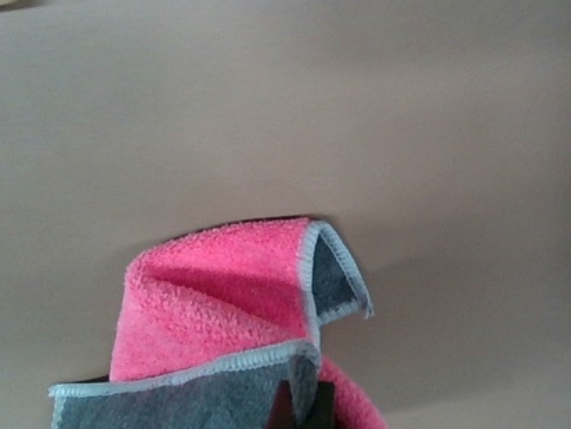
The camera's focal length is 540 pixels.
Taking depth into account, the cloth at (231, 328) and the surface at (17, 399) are 14.8 centimetres apart.
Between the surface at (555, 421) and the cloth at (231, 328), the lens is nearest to the cloth at (231, 328).
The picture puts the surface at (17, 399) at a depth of 26.8 centimetres.
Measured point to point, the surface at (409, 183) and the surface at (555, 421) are 15.2 centimetres apart.
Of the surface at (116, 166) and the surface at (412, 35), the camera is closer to the surface at (412, 35).
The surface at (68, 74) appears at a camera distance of 19.4 centimetres.
